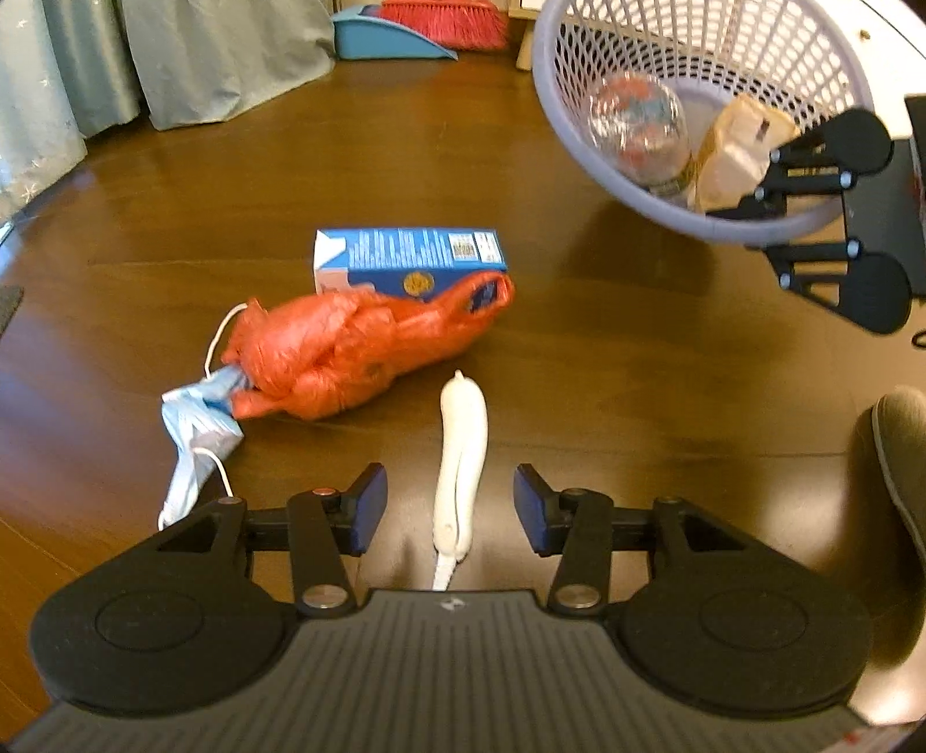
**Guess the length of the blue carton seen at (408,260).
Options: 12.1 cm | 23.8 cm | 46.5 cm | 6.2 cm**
12.1 cm

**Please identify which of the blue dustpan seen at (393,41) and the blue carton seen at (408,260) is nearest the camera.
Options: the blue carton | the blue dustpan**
the blue carton

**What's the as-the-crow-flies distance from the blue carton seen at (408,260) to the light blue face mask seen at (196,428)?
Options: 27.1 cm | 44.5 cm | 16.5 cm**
16.5 cm

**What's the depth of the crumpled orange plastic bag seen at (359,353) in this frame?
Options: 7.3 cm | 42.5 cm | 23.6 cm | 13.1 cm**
23.6 cm

